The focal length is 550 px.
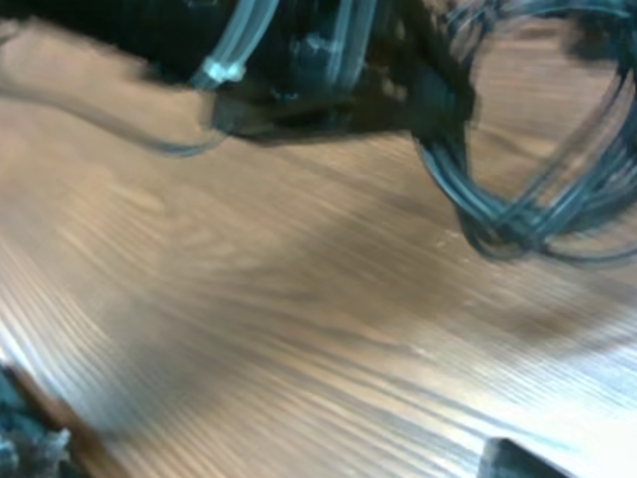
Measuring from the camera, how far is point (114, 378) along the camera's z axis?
43.1 centimetres

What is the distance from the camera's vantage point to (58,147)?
630mm

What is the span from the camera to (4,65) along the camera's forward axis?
2.518ft

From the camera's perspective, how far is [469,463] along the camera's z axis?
0.301 meters

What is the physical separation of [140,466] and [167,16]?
333 millimetres

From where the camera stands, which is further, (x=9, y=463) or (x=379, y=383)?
(x=379, y=383)

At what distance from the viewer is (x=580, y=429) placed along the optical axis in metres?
0.290

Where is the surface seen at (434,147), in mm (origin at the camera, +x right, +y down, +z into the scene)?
(47, -38, 236)

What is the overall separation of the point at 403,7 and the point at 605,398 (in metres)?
0.220

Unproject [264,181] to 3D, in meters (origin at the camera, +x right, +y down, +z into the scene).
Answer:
(-0.046, -0.048, 0.464)

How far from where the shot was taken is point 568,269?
1.084ft

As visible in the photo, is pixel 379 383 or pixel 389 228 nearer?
pixel 379 383

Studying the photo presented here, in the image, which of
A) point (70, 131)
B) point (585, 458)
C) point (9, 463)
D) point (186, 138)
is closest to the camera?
point (9, 463)

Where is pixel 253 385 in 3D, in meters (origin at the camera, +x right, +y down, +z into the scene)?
(-0.045, 0.101, 0.377)

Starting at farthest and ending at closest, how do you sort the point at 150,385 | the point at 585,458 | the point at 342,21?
the point at 150,385 → the point at 585,458 → the point at 342,21

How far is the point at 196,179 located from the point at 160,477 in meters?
0.256

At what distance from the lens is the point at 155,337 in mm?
433

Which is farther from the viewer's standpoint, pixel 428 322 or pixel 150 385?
pixel 150 385

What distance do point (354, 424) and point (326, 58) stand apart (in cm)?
24.2

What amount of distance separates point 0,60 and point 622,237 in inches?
31.78

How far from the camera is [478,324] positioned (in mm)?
336

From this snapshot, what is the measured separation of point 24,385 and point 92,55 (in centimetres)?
43.5

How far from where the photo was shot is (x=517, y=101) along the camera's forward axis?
1.310 feet
